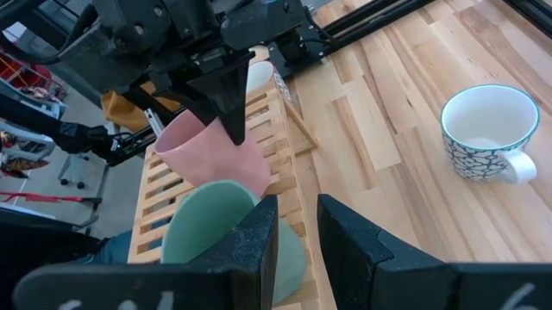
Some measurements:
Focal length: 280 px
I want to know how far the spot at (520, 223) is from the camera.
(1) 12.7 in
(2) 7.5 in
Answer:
1
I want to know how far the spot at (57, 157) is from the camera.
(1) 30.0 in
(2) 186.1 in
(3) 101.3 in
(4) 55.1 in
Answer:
3
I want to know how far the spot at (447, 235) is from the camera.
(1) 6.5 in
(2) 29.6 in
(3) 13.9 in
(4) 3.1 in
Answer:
3
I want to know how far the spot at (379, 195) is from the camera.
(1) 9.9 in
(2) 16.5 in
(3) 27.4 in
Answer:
2
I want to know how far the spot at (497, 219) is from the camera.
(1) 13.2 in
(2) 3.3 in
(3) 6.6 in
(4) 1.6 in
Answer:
1
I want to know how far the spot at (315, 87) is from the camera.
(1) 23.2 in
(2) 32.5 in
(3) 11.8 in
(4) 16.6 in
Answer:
1
